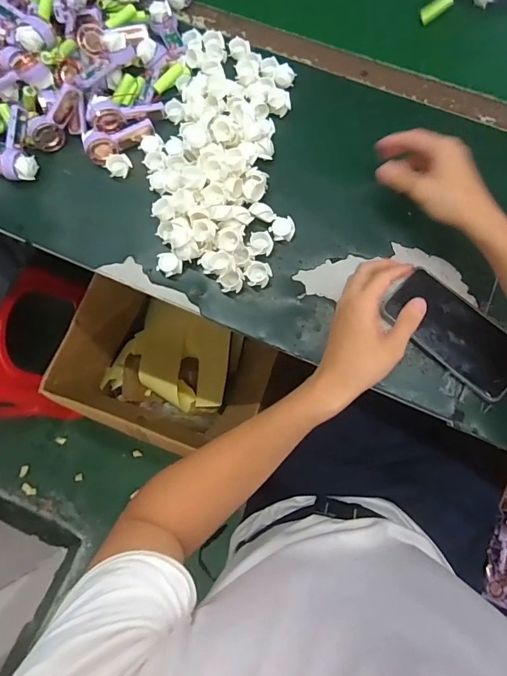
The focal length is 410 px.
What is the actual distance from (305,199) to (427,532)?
468mm

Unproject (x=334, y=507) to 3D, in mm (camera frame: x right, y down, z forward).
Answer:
(105, 206, 531)

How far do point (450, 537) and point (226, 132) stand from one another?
60.5cm

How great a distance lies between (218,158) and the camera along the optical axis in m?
0.48

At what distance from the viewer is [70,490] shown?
4.190 feet

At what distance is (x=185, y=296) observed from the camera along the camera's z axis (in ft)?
1.73

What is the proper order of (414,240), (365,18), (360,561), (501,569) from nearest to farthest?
(360,561) → (414,240) → (365,18) → (501,569)

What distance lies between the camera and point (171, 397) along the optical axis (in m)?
1.08

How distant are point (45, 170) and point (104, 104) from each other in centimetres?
13.6

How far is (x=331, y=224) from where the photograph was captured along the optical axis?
0.52 meters

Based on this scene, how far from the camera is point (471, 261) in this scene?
0.47 meters

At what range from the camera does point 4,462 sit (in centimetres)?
129.8

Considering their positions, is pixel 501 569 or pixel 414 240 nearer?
pixel 414 240

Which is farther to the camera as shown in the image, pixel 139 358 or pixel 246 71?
pixel 139 358

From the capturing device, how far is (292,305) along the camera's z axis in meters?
0.51

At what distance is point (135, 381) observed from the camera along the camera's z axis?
1.15 m

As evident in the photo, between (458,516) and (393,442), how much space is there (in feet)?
0.42

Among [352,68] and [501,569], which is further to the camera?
[501,569]

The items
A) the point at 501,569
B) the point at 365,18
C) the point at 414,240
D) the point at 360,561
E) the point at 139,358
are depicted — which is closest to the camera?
the point at 360,561

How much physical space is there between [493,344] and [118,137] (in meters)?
0.55

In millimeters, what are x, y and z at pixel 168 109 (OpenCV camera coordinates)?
(-117, -323, 561)

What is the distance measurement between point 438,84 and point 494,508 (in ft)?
1.98

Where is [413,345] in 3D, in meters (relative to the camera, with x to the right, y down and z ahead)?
(0.194, 0.007, 0.481)
